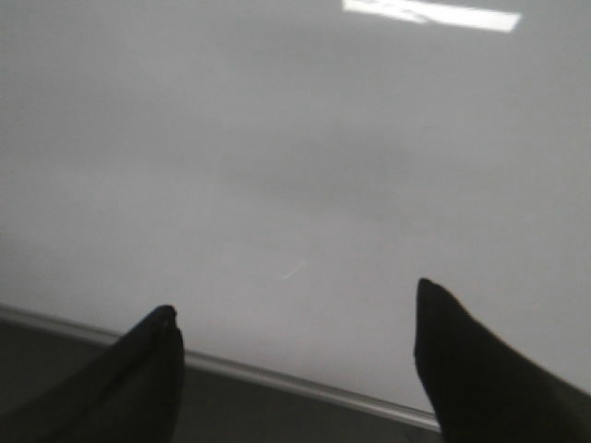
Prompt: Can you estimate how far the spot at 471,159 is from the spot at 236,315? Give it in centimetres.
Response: 23.3

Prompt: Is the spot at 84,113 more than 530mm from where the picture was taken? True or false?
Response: False

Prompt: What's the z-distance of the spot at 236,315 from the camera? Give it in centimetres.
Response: 40.4

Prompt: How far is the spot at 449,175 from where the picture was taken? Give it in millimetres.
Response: 316

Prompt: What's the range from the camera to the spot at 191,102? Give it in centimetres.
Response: 33.3

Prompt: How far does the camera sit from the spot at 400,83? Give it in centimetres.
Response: 29.8

